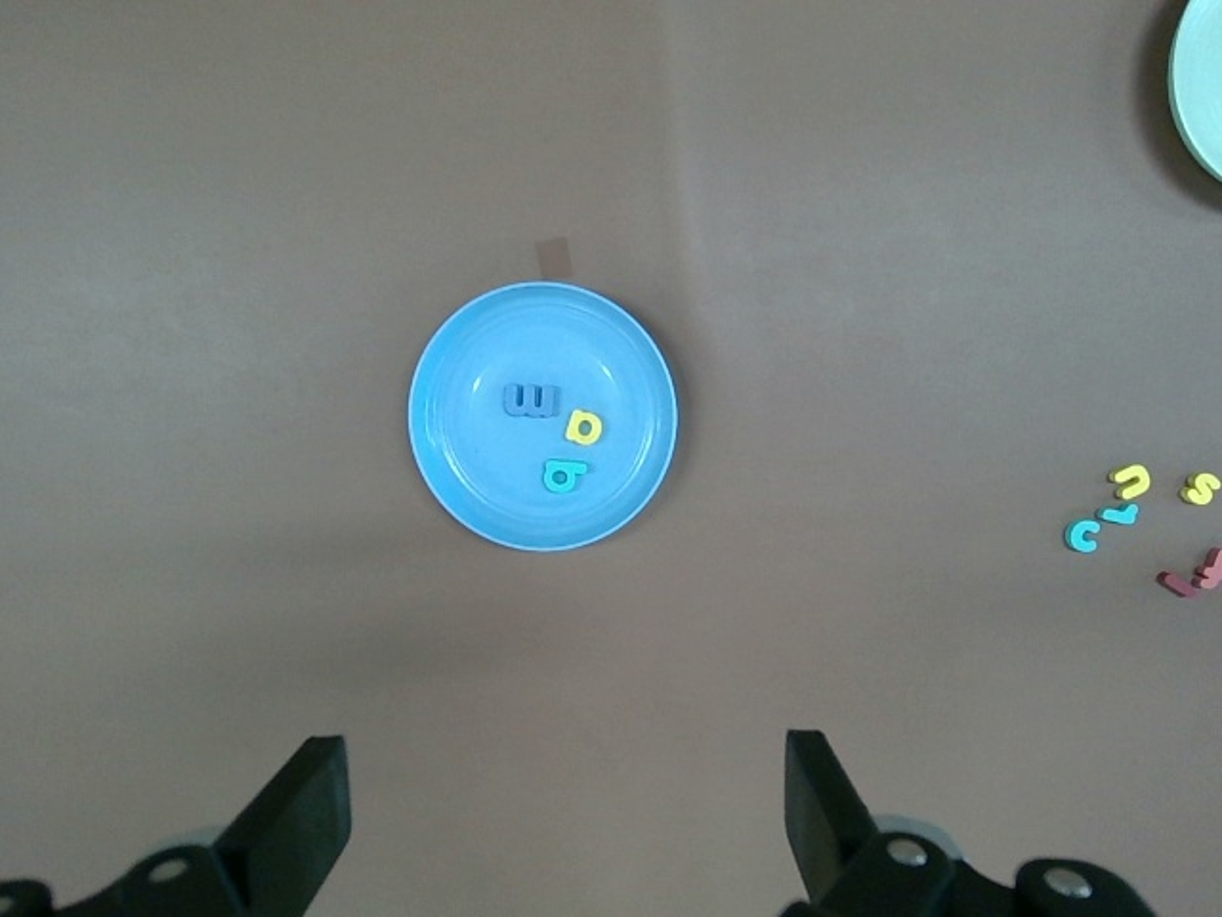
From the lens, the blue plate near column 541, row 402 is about 56.0 cm away.
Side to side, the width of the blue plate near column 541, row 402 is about 19.7 cm.
